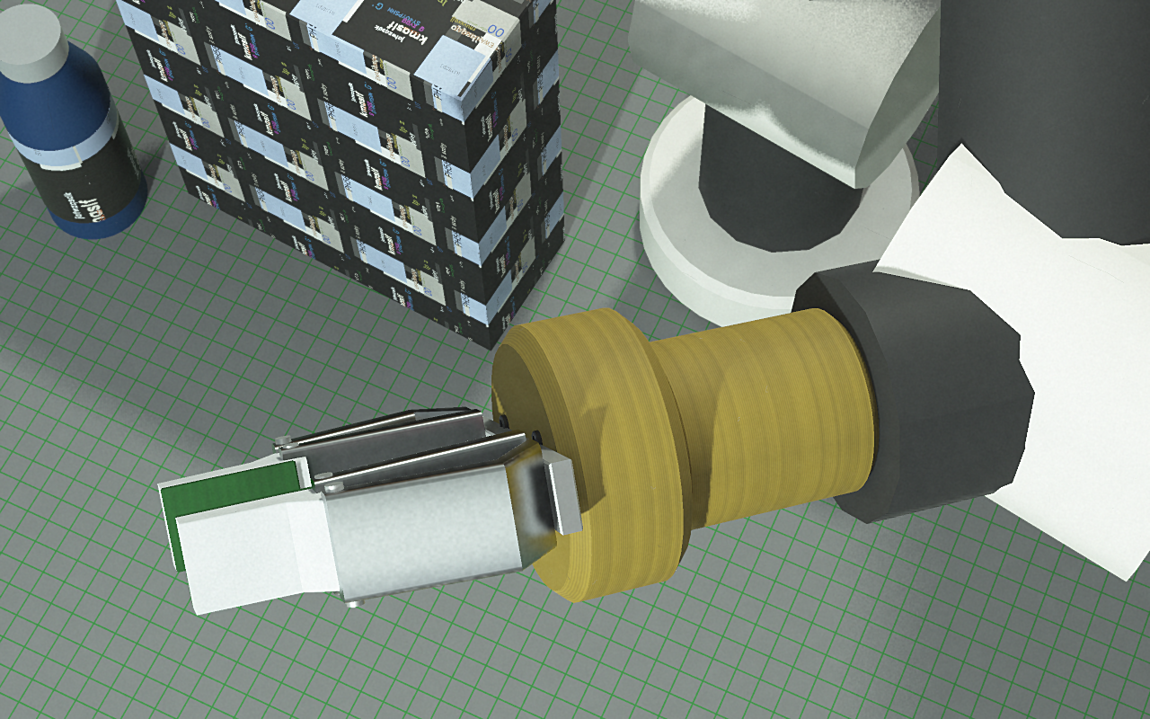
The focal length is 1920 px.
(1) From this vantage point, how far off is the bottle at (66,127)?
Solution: 80.2 centimeters
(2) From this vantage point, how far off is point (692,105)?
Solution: 86.7 centimeters
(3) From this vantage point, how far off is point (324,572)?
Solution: 46.6 centimeters
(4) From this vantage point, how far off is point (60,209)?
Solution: 86.0 centimeters
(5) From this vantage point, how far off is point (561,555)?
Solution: 50.3 centimeters
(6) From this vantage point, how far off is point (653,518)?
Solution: 49.2 centimeters
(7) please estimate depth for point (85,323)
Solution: 86.2 centimeters
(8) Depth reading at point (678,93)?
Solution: 91.2 centimeters
